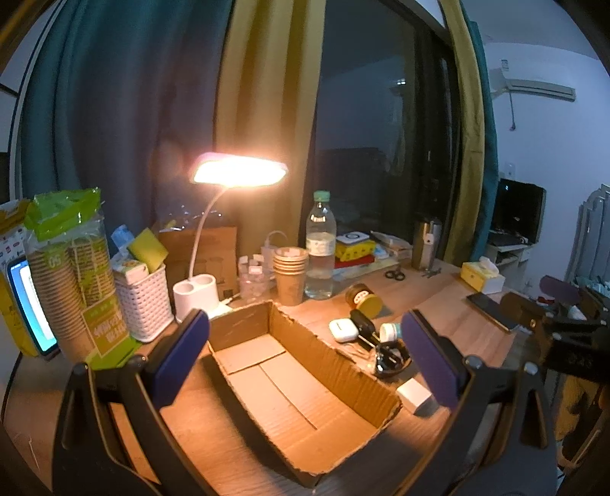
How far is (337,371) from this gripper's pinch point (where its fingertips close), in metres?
0.182

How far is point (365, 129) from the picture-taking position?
2.899 ft

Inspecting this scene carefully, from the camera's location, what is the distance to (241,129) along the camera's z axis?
49.1cm

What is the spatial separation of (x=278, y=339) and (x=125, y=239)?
315 millimetres

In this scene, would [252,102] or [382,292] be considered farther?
[382,292]

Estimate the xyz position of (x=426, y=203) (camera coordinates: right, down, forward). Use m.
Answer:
(0.686, -0.243, 1.159)

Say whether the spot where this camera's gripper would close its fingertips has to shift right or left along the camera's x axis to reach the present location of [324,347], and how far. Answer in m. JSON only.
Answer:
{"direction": "right", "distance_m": 0.028}

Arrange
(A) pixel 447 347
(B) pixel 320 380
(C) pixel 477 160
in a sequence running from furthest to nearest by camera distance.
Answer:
(C) pixel 477 160, (B) pixel 320 380, (A) pixel 447 347

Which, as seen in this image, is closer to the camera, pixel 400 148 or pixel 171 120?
pixel 171 120

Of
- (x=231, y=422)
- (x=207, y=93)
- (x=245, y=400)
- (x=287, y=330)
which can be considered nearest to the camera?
(x=231, y=422)

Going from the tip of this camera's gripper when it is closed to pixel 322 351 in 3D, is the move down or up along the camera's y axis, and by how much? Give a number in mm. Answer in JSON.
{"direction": "down", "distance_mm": 100}

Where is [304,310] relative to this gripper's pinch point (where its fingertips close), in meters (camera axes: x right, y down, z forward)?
(0.004, 0.097, 0.346)

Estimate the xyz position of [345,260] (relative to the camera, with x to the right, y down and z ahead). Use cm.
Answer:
(11.6, 3.6, 63.3)

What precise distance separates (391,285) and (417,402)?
0.381 meters

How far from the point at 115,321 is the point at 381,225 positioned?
115.5 centimetres

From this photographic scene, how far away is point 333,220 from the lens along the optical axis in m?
0.479

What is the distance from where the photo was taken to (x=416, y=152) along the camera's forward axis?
46.00 inches

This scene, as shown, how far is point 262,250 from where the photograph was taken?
1.973 ft

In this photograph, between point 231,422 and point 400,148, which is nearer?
point 231,422

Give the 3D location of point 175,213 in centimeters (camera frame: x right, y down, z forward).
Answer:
(-28.4, -7.5, 46.3)

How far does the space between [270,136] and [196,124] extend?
183 mm

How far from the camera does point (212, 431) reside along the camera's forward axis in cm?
19.6

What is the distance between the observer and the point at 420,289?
552 mm

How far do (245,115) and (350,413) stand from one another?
60.4 cm

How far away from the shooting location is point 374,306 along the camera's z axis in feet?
1.418

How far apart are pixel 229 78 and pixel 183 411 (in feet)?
1.968

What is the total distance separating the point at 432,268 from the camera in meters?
0.674
